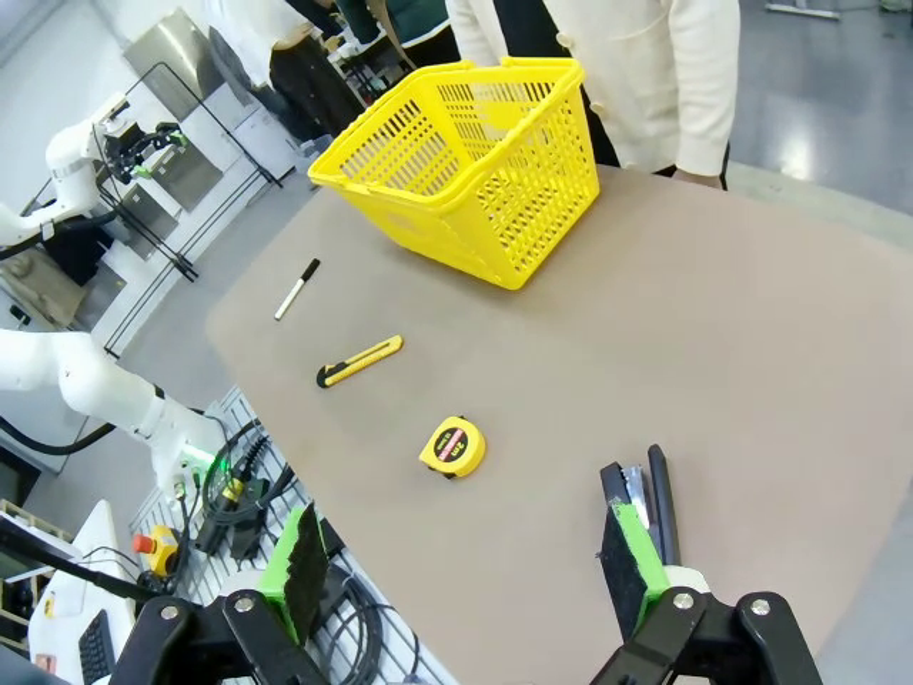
By my estimate, the knife located at column 357, row 360 is 69.7 cm from the camera.
To grasp the tape measure located at column 452, row 447, the gripper must open about 5.8 cm.
